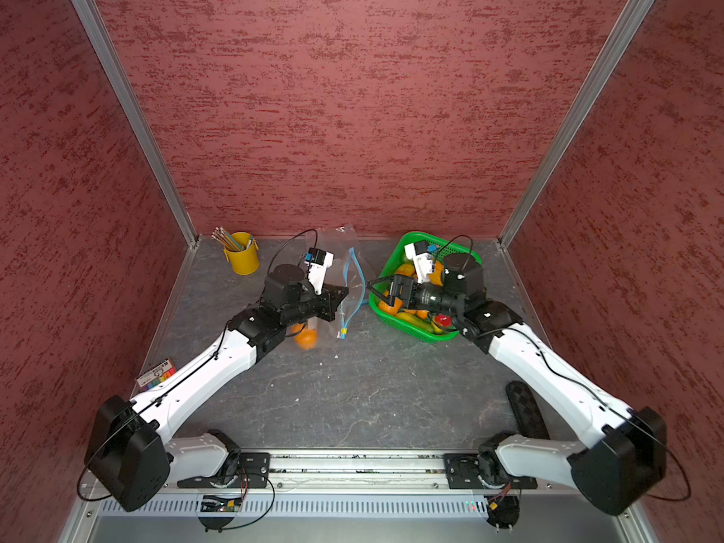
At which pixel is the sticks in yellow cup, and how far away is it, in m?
(219, 233), 0.998 m
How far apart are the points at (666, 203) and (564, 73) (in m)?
0.406
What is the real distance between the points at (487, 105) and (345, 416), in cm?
90.2
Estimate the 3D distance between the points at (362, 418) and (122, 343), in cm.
66.1
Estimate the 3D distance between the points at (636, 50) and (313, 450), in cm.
117.8
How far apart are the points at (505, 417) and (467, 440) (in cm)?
12.5
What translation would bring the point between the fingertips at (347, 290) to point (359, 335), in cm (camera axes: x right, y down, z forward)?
4.5, 14.8, 22.0
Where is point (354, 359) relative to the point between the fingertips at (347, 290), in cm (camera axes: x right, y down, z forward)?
2.8, 20.6, 17.5
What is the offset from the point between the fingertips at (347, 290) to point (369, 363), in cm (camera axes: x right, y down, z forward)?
6.7, 21.6, 16.8
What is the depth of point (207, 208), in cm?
116.8
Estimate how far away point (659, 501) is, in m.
0.679
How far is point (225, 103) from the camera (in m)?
0.879
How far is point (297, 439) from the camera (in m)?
0.802
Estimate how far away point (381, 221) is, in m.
1.197
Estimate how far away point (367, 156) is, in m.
0.993
